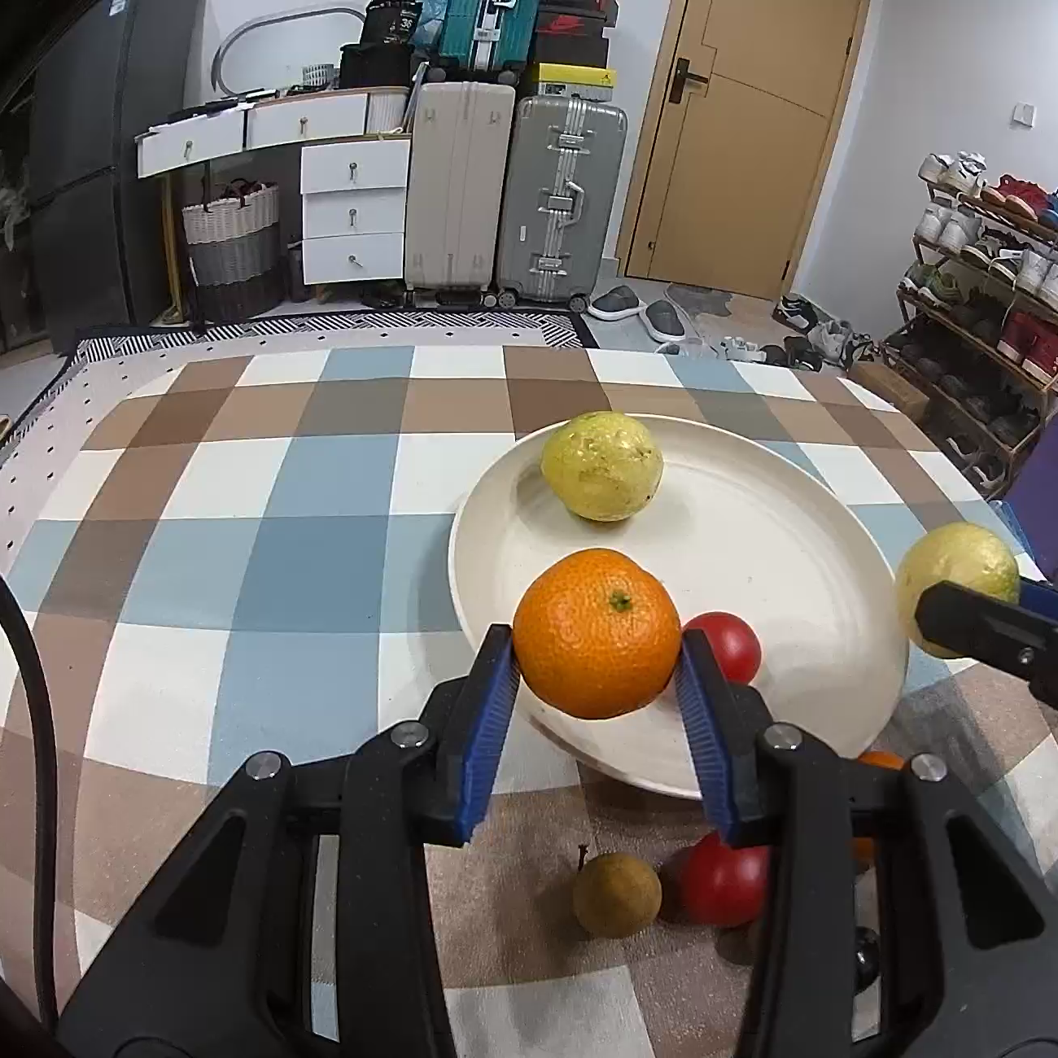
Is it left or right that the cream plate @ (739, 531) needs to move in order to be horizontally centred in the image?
left

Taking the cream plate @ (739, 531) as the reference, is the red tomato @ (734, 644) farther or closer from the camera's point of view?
closer

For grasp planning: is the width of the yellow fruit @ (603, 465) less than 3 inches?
yes

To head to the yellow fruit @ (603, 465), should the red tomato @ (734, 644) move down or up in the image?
up

